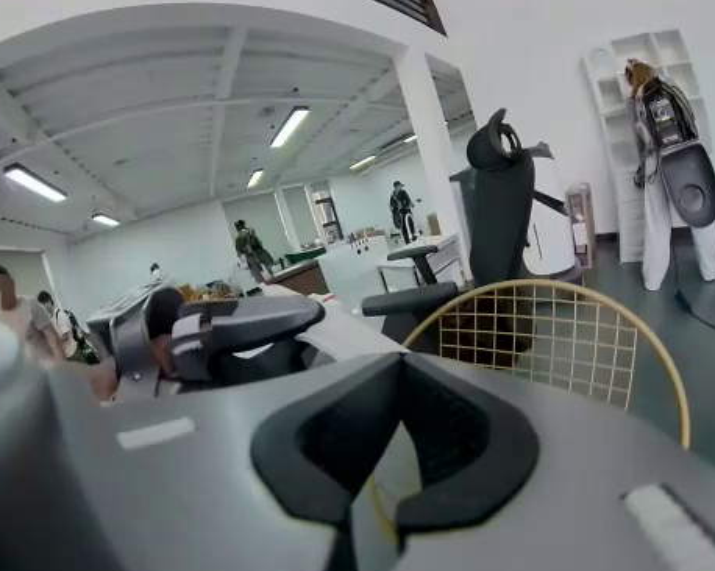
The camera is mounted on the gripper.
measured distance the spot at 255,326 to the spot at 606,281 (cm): 198.9
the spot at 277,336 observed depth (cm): 15.6
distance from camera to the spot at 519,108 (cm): 158.8
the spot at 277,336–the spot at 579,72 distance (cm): 276.6
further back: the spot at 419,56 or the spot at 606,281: spot at 419,56
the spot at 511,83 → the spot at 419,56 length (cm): 100.4
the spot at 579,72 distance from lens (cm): 95.1
